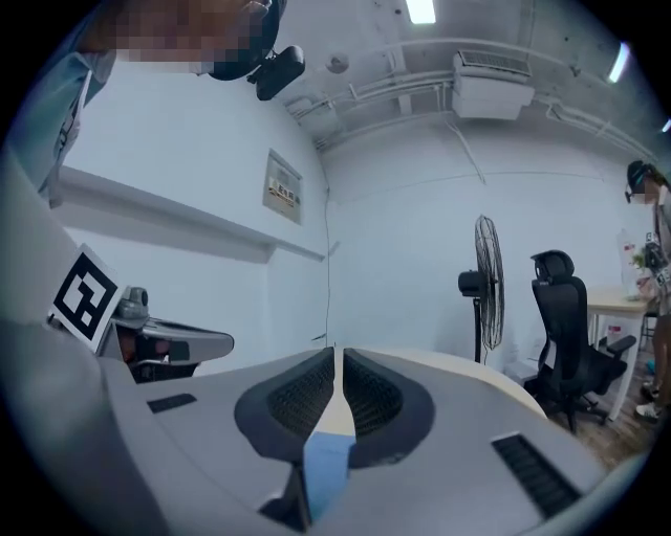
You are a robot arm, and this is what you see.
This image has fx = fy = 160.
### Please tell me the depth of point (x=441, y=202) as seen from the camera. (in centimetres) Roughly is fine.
142 centimetres from the camera.

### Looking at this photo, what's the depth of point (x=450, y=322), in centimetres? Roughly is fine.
I'd estimate 128 centimetres.

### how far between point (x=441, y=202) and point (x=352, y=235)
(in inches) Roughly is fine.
It comes to 40 inches.

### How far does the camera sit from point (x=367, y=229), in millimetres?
That's 1694 millimetres.

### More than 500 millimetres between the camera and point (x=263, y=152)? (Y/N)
Y

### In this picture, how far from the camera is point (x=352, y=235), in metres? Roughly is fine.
It's about 1.75 metres away.

